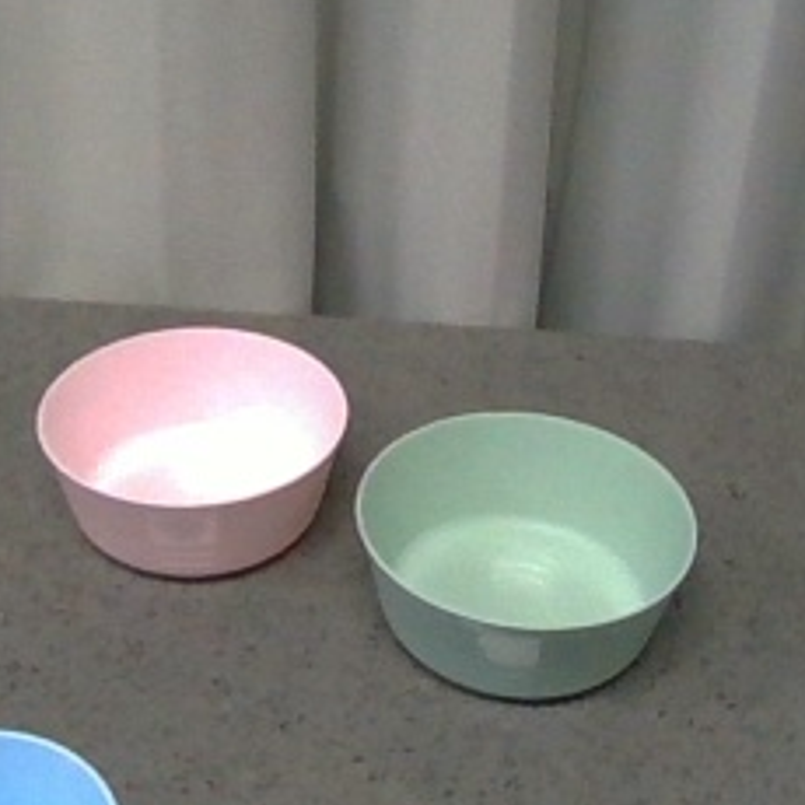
[request] Width of the round pink plastic bowl near (194, 442) greater than 8 cm?
1. No
2. Yes
[reply] 2. Yes
[request] Q: distance between the round pink plastic bowl near (194, 442) and the round pale green plastic bowl near (526, 540)?
1. 32.4 cm
2. 6.8 cm
3. 14.8 cm
4. 3.1 cm
[reply] 3. 14.8 cm
[request] open gripper how much for the round pale green plastic bowl near (526, 540)?
1. 6.9 cm
2. 2.6 cm
3. 11.3 cm
4. 4.3 cm
[reply] 3. 11.3 cm
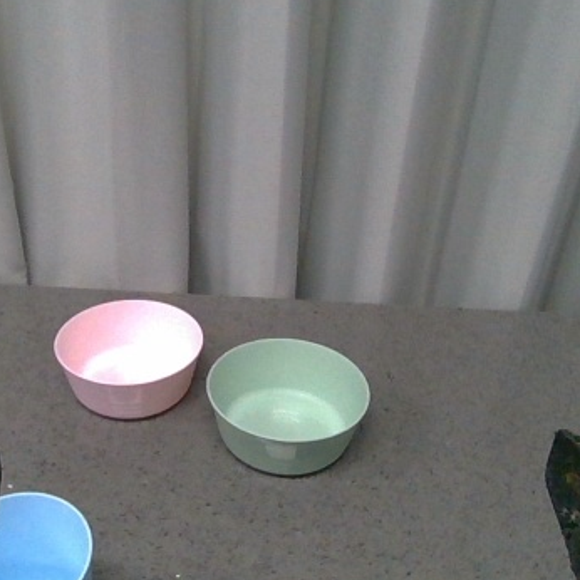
[request] Q: distance between the round pink plastic bowl near (128, 352) and the round pale green plastic bowl near (289, 399)?
1. 15.1 cm
2. 29.1 cm
[reply] 1. 15.1 cm
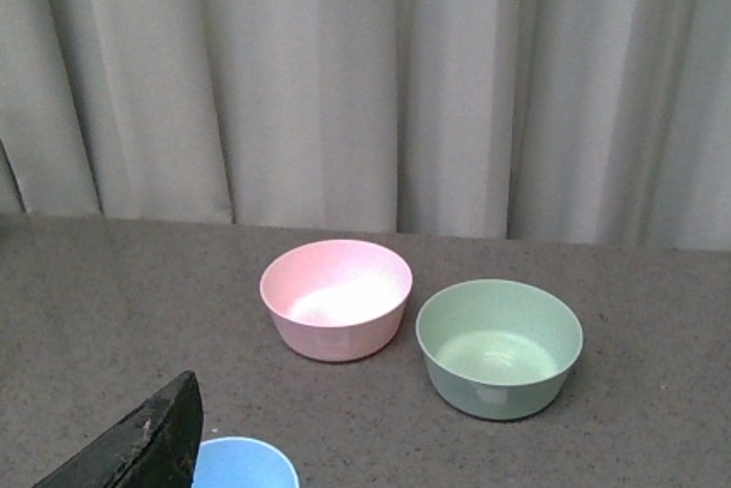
[request] Q: distance between the round pink plastic bowl near (332, 293) and the round pale green plastic bowl near (500, 341)?
1. 8.6 cm
2. 15.3 cm
3. 27.0 cm
4. 47.9 cm
[reply] 2. 15.3 cm
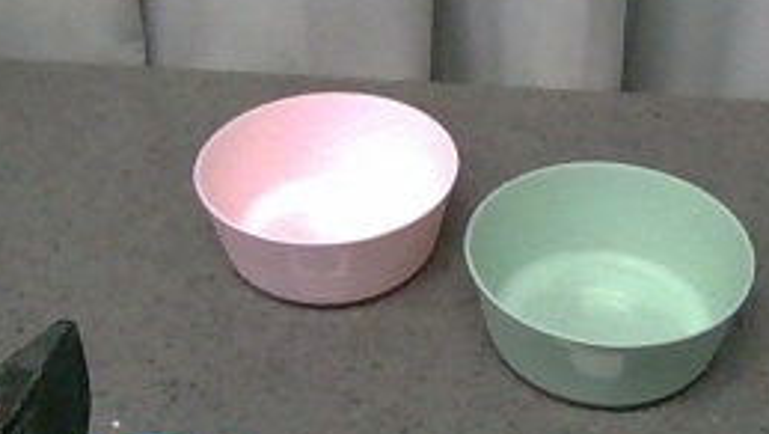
[request] Q: distance between the round pink plastic bowl near (322, 191) and the round pale green plastic bowl near (613, 269)?
1. 75.5 cm
2. 25.9 cm
3. 44.2 cm
4. 15.1 cm
[reply] 4. 15.1 cm
